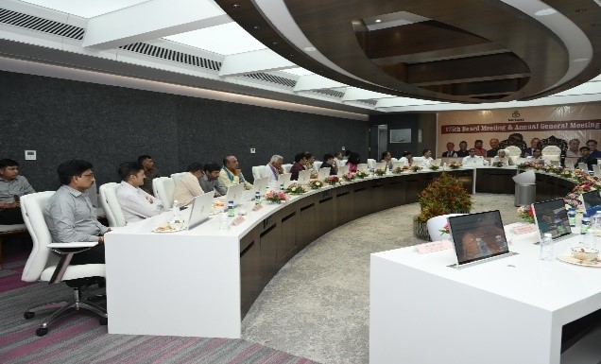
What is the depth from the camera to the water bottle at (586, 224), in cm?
327.1
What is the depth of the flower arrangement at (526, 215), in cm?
344.5
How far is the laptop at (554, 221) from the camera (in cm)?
293.0
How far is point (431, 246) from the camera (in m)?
2.574
